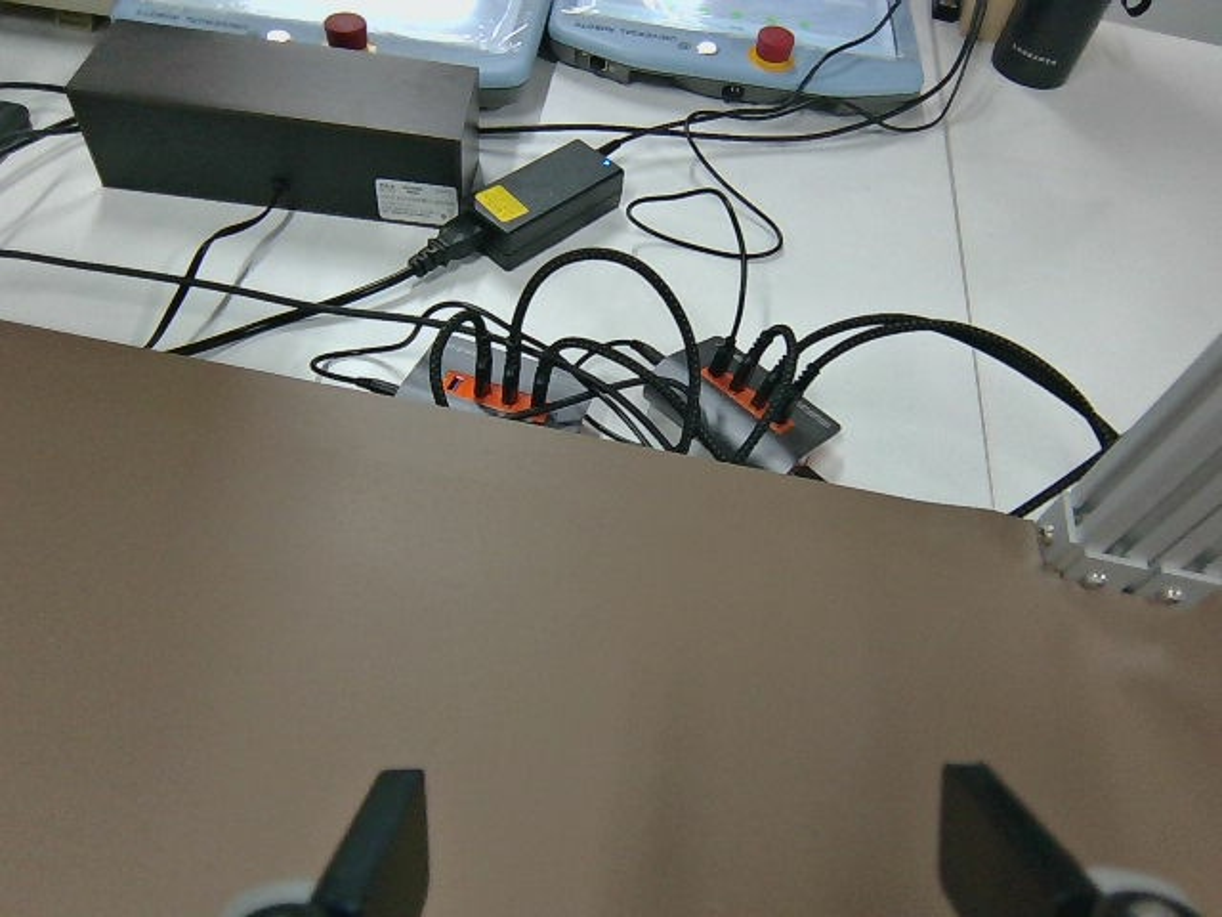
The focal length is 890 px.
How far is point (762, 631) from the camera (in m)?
0.349
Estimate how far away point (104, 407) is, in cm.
36.8
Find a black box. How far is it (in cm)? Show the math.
Location: (188, 113)
Edges: (262, 203), (282, 44)
Span in the image = √((282 − 262)² + (203 − 44)²) = 160 px
Actual span ≈ 9.4 cm
Depth = focal length × actual span / span in the image = 890 × 9.4 / 160 = 52.3 cm
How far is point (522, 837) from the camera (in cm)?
28.9
